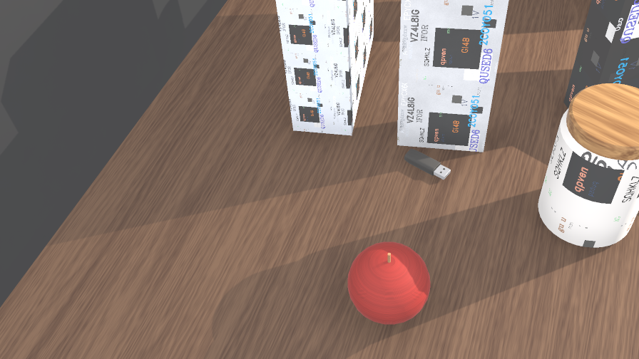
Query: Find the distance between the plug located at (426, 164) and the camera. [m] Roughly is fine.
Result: 0.67
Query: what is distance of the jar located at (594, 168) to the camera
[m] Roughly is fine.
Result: 0.53
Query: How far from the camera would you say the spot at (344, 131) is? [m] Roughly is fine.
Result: 0.71
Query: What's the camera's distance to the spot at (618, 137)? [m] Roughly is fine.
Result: 0.51
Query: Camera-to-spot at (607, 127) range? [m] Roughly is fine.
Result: 0.52
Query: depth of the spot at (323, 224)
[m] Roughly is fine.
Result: 0.64
